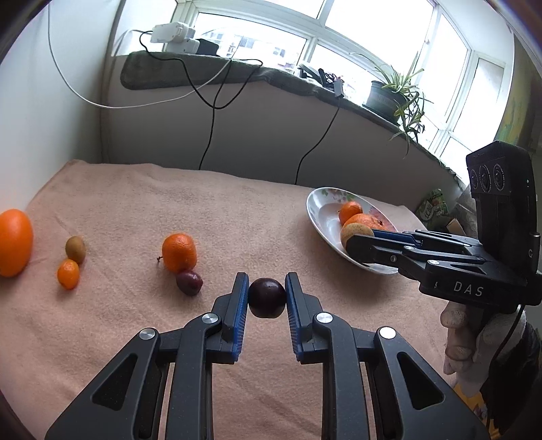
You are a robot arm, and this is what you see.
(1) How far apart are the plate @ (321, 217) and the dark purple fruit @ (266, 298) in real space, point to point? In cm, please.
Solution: roughly 21.7 centimeters
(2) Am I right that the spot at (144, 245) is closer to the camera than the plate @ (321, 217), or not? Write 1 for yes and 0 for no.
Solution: 1
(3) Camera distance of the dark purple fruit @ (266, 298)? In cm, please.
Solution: It's about 10.6 centimeters away.
